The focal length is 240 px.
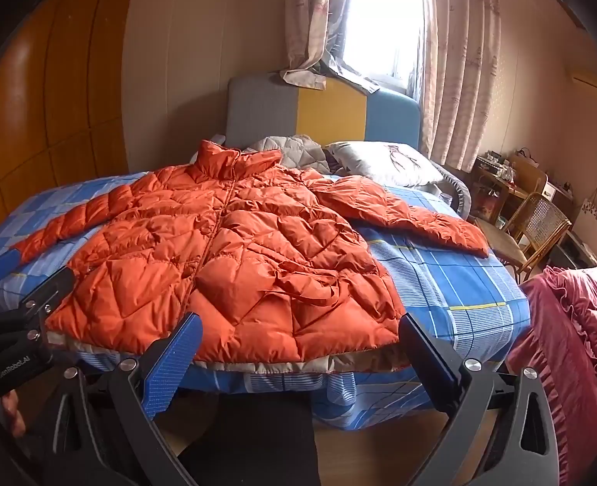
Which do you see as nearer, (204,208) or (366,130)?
(204,208)

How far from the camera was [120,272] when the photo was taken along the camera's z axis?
241 millimetres

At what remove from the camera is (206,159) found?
0.554m

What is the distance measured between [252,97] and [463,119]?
4.595 feet

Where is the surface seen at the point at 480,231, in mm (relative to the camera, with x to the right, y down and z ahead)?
(473, -33, 489)

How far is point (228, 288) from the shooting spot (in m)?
0.243

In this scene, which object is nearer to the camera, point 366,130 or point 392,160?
point 392,160

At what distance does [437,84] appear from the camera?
106.8 cm

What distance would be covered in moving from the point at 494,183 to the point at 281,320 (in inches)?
78.16

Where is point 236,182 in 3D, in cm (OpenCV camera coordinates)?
(-14.7, -14.4, 54.3)

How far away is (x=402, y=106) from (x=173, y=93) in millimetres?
1502

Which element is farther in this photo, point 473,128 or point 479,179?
point 479,179

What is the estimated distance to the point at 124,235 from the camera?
0.325 metres

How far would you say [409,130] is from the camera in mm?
1220

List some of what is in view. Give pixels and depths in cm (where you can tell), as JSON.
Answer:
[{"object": "grey quilt", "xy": [294, 149], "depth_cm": 104.1}, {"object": "rattan chair", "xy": [533, 230]}, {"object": "pink ruffled cover", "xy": [572, 338]}]

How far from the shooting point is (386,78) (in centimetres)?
126.6

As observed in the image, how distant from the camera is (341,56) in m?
1.117

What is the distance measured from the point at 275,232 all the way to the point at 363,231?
18.2cm
